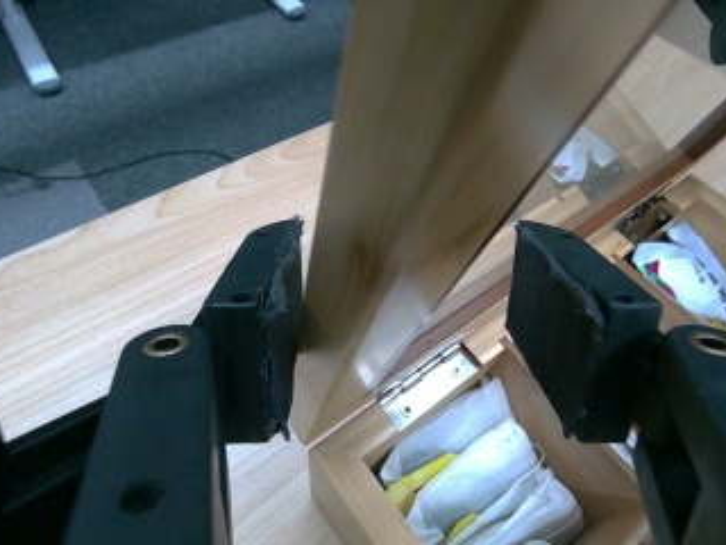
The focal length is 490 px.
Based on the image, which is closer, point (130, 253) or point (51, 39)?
point (130, 253)

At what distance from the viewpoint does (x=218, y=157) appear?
4.102 feet

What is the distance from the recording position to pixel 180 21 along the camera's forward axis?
1579mm

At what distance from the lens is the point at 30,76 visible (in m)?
1.321

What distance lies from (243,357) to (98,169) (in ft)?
4.279

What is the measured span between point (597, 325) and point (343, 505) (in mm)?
109

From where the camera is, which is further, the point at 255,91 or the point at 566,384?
the point at 255,91

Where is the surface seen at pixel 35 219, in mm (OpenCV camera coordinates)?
(-724, -118, 1098)

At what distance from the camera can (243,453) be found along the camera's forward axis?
0.222 m

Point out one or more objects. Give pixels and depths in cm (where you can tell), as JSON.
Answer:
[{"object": "lid", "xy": [404, 171]}, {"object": "hinge", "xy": [427, 380], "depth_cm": 17.0}]

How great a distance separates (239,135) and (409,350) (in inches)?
49.19

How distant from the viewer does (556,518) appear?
0.551 feet

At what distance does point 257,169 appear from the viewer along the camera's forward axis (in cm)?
32.4

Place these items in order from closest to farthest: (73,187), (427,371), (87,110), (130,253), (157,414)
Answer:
1. (157,414)
2. (427,371)
3. (130,253)
4. (73,187)
5. (87,110)

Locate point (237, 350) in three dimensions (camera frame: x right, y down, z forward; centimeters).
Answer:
(-2.0, 1.2, 7.8)

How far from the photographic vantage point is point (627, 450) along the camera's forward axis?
16.5cm

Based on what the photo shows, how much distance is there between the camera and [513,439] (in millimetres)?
182

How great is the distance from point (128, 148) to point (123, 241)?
3.614 feet
